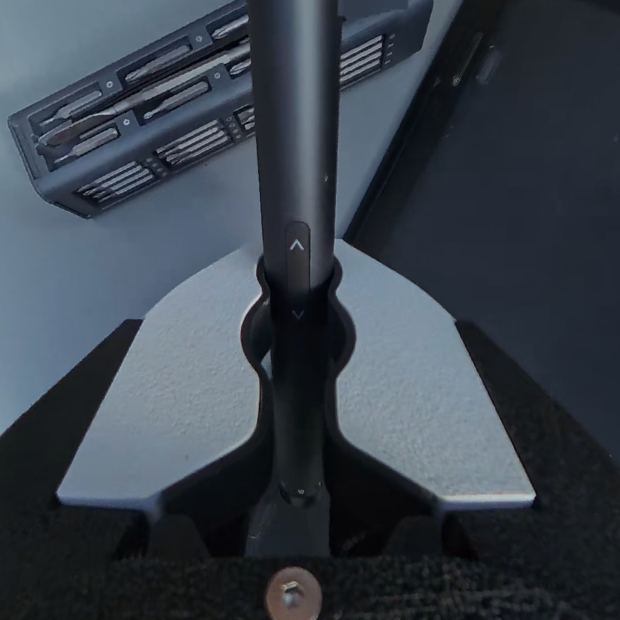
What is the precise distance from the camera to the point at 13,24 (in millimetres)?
220

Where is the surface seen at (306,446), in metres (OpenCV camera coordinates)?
(-0.001, 0.038, 0.132)

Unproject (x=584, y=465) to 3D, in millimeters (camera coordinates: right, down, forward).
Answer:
(40, 22, 69)

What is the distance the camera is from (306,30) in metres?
0.075

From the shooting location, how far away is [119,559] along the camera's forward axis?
59 mm

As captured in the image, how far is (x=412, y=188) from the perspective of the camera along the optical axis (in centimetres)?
19.1

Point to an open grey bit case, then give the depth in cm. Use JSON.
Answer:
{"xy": [164, 111], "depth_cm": 17.4}

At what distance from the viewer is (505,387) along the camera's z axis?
0.081 metres

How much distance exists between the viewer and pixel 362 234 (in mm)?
195

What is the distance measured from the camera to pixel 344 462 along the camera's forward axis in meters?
0.071

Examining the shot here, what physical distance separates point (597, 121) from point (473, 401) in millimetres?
166

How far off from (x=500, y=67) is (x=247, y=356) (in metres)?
0.176

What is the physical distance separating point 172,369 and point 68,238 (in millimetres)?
163

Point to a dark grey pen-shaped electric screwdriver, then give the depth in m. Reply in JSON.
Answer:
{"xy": [296, 117], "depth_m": 0.083}

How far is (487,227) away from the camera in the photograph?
18.7 cm
